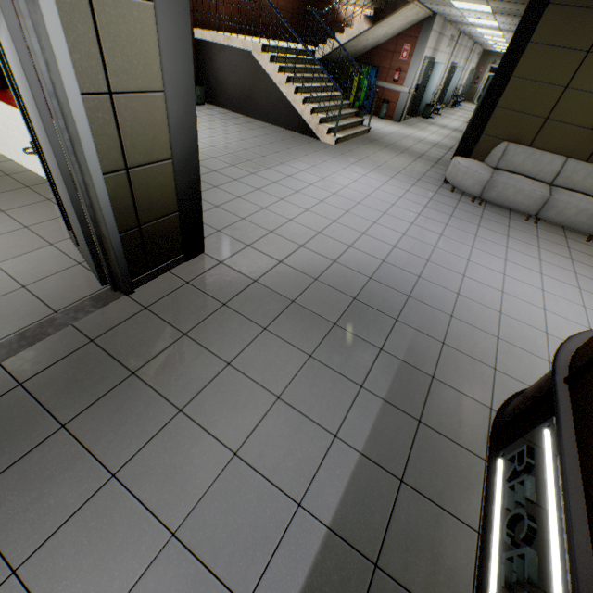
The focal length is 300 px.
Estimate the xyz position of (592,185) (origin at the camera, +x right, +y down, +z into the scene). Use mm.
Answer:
(5601, -2095, 5609)

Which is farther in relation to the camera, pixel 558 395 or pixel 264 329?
pixel 264 329

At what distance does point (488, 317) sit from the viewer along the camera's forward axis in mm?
3436

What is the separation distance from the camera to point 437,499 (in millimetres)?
1923

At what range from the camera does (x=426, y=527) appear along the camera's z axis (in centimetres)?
180

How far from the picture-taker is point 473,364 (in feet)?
9.36

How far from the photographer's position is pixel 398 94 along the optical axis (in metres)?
11.7

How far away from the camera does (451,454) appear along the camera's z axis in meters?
2.16

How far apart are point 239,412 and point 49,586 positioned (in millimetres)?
1186

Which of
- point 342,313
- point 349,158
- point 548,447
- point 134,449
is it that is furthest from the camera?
point 349,158

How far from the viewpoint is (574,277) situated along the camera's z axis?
4484 millimetres

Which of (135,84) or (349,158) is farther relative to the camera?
(349,158)

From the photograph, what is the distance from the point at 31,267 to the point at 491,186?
7410 mm

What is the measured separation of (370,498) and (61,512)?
1755mm

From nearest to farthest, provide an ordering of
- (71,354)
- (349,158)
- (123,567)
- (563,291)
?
(123,567)
(71,354)
(563,291)
(349,158)

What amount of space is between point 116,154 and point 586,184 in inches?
305

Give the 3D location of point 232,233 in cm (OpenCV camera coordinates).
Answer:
(-86, -85, 395)

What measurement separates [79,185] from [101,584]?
2.41m

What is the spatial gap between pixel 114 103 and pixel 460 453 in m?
3.49

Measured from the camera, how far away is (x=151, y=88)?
2.21m

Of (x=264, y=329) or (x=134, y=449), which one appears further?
(x=264, y=329)

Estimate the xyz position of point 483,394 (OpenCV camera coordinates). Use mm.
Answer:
(1641, 859, 2605)

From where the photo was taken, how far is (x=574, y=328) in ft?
11.6
